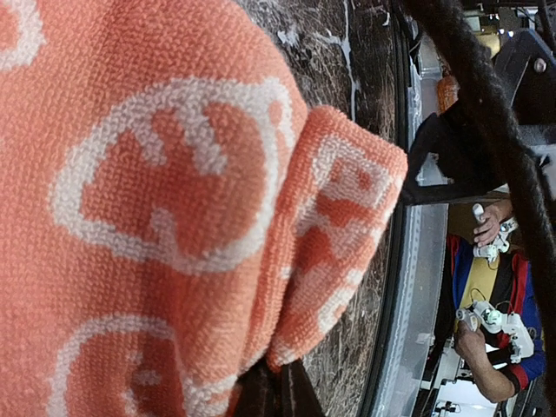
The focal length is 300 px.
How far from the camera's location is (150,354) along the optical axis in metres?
0.064

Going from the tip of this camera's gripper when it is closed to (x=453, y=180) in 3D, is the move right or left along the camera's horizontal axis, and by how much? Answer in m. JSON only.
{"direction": "right", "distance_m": 0.115}

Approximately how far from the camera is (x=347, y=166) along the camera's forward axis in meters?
0.074

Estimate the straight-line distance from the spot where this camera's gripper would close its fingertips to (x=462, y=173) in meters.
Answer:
0.162

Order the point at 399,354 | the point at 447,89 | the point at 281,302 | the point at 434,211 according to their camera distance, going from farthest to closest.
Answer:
the point at 447,89 > the point at 434,211 > the point at 399,354 > the point at 281,302

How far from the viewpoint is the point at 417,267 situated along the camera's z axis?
0.341 m

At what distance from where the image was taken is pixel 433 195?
0.521ft

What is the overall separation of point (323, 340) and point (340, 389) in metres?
0.063

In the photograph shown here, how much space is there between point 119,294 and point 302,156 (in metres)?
0.054

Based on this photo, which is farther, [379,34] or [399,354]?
[399,354]

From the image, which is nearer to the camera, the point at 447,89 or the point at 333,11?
the point at 333,11

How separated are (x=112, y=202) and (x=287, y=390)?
6.3 centimetres

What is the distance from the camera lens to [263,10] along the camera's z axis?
0.355ft

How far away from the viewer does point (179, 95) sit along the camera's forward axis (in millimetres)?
54

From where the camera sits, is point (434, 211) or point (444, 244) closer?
point (434, 211)

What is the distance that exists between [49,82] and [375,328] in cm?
26.3

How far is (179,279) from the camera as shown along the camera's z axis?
60mm

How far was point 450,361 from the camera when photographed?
76.5 centimetres

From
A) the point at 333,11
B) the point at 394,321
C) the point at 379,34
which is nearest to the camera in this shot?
the point at 333,11

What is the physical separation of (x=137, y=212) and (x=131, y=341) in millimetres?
32

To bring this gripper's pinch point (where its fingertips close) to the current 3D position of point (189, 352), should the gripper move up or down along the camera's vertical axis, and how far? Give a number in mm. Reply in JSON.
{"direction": "up", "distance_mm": 22}

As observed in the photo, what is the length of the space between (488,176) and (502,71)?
81mm

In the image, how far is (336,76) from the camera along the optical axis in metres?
0.160

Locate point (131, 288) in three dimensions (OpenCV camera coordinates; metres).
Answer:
(-0.032, 0.018, 0.062)

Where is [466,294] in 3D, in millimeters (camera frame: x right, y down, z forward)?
(626, 273, 787)

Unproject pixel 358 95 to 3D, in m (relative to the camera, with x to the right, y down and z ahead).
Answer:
(0.059, -0.077, 0.185)

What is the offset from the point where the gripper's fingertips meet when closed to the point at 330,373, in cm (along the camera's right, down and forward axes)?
(3.5, 4.9, 7.4)
